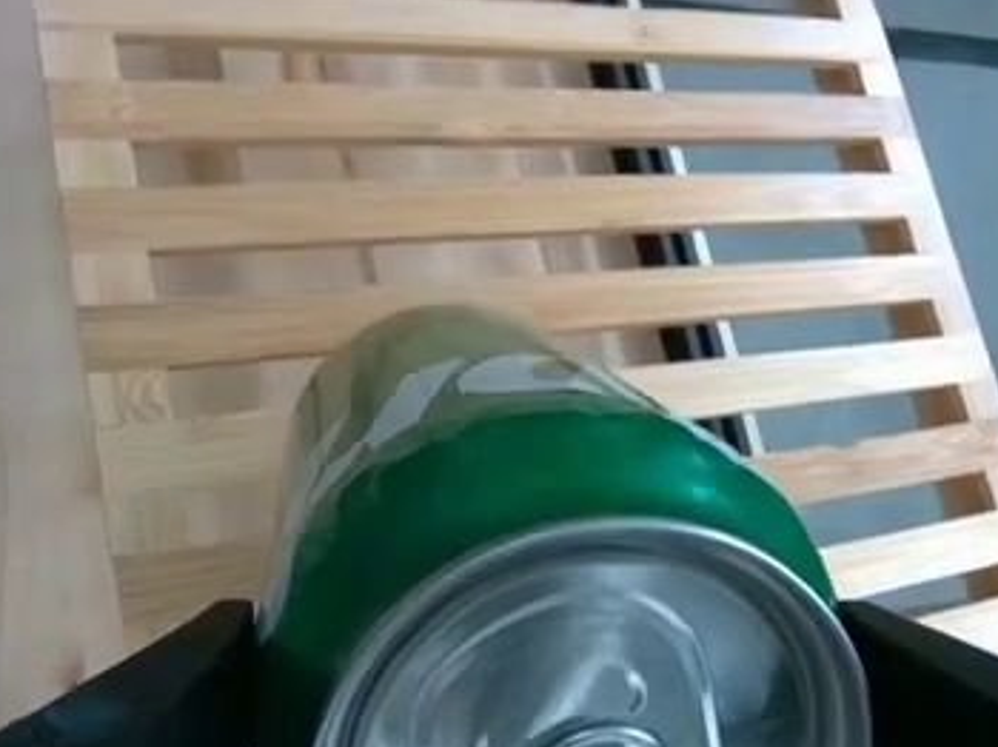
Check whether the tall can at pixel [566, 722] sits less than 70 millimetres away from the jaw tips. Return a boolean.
True

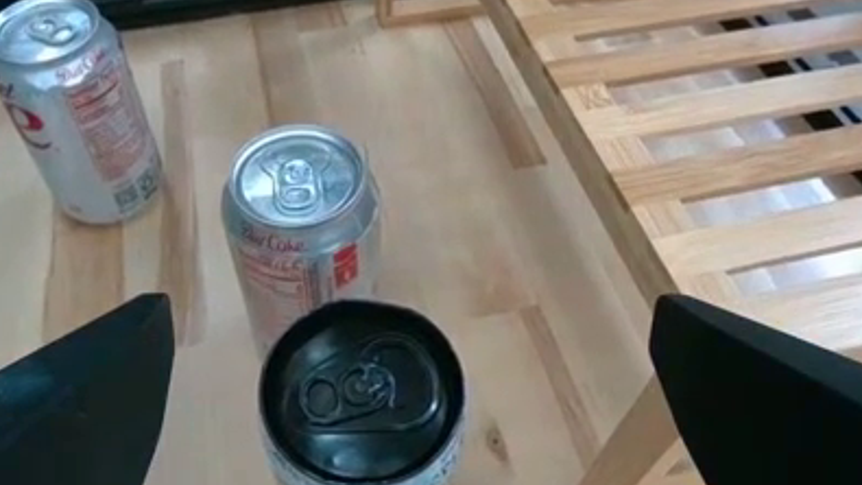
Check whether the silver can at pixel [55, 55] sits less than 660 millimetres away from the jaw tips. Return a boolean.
True

